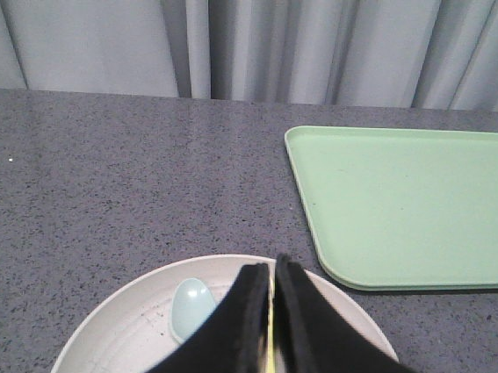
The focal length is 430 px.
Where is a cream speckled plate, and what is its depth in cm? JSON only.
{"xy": [104, 337], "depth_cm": 26.9}
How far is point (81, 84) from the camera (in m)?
0.58
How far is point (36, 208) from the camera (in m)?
0.38
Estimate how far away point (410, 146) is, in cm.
54.7
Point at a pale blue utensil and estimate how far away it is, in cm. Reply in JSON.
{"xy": [192, 303], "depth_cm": 29.5}
